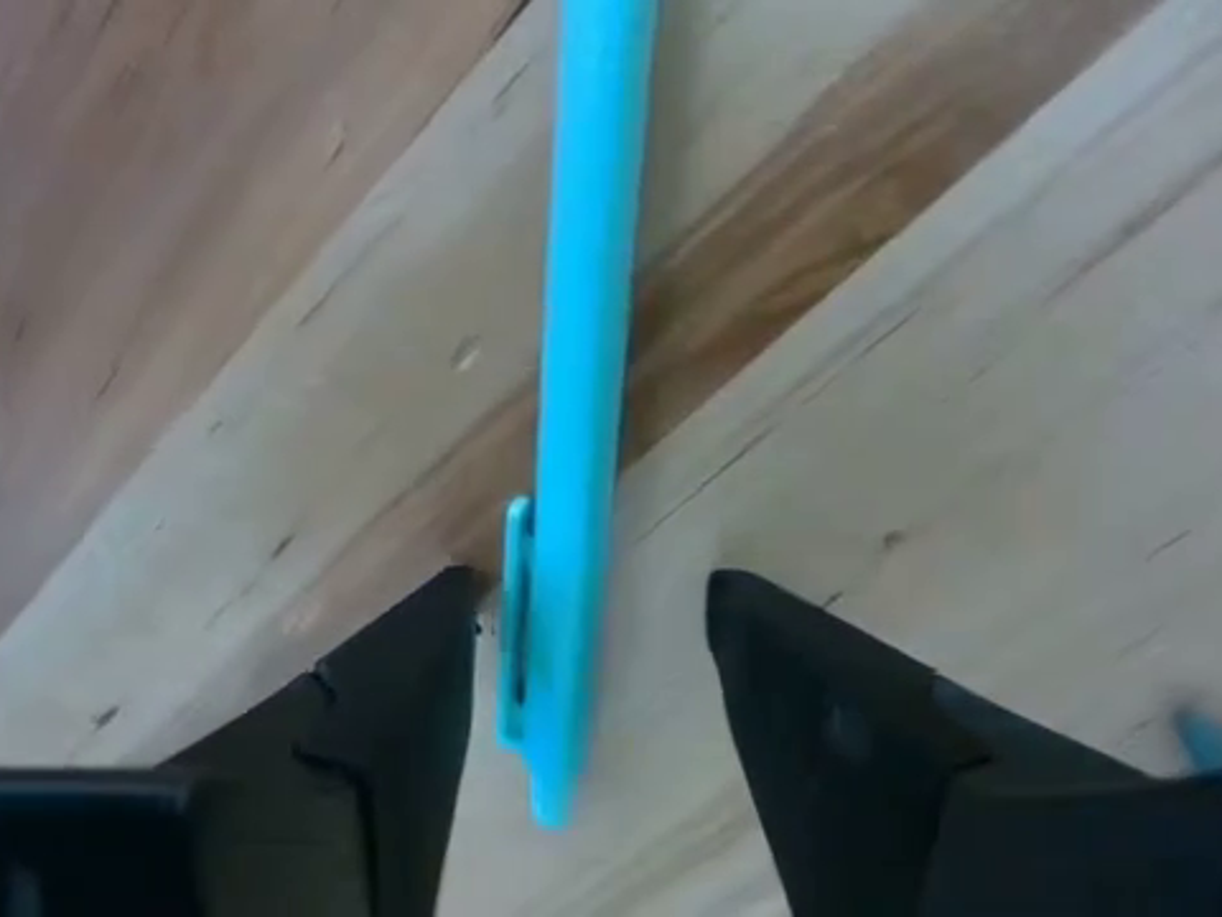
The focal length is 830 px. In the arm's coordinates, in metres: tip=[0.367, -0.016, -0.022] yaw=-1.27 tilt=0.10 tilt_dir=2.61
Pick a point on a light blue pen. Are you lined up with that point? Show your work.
Light blue pen: at (579, 383)
Going straight down, the gripper lands at: (614, 609)
Offset right in the image ≈ -0.004 m
Offset up in the image ≈ 0.037 m
Image right, in the arm's axes = (cos(yaw), sin(yaw)) = (cos(-1.27), sin(-1.27)) = (0.296, -0.955)
Image up, in the arm's axes = (-sin(yaw), cos(yaw)) = (0.955, 0.296)
Move = offset right × image right + offset up × image up = -0.004 × (0.296, -0.955) + 0.037 × (0.955, 0.296) = (0.034, 0.015) m
Goal = tip + move = (0.367, -0.016) + (0.034, 0.015) = (0.401, -0.001) m
Distance to move = √(0.034² + 0.015²) = 0.037 m
Lined up (within 0.02 m)? 0.037 ≥ 0.02, so no
